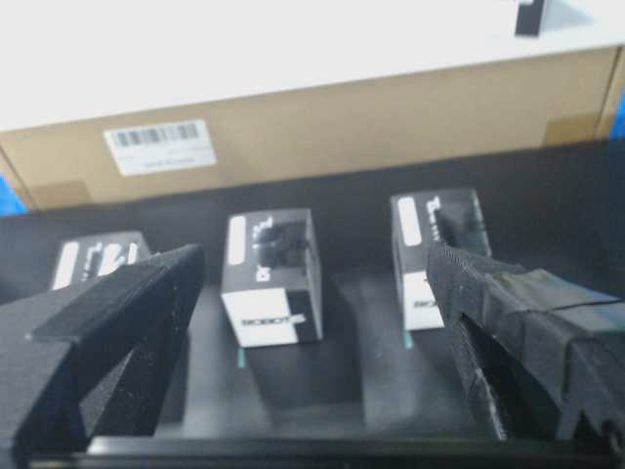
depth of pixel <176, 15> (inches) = 17.5
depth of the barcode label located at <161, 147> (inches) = 17.3
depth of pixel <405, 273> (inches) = 13.1
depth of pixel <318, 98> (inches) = 16.4
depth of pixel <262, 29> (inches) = 16.4
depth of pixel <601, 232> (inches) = 15.8
